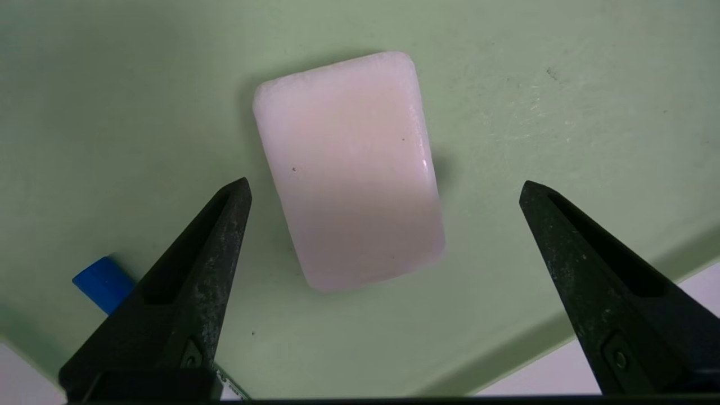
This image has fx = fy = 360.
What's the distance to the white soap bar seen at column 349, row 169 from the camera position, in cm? 13.3 cm
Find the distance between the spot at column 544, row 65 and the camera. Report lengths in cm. 15.0 cm
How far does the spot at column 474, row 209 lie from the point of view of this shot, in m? 0.166 m
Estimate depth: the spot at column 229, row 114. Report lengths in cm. 15.4 cm
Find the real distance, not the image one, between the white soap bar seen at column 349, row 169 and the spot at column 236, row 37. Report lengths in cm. 7.3 cm
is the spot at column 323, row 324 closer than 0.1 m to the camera no
